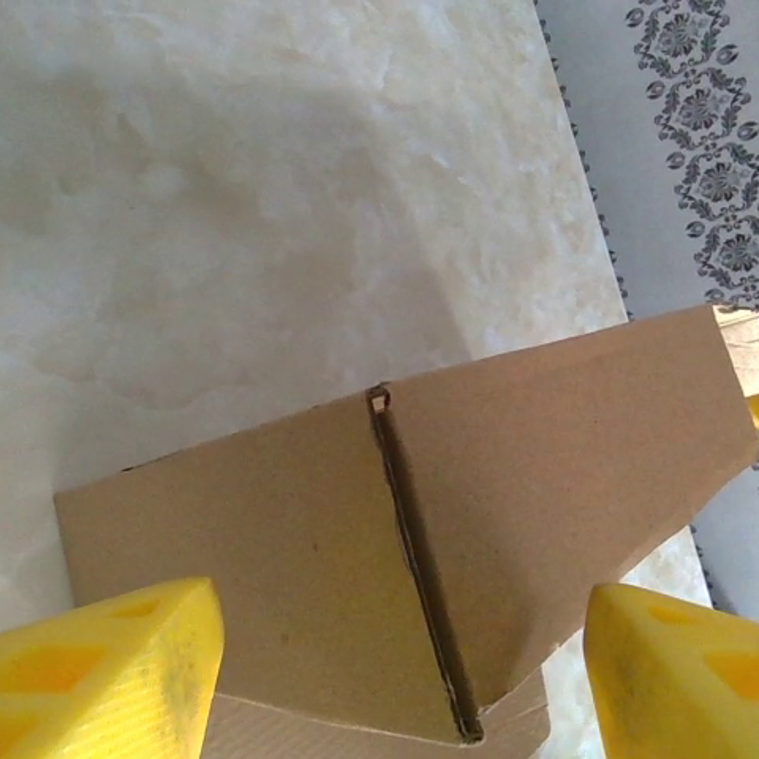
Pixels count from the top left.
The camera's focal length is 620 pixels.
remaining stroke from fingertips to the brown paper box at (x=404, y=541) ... 0.3 inches.
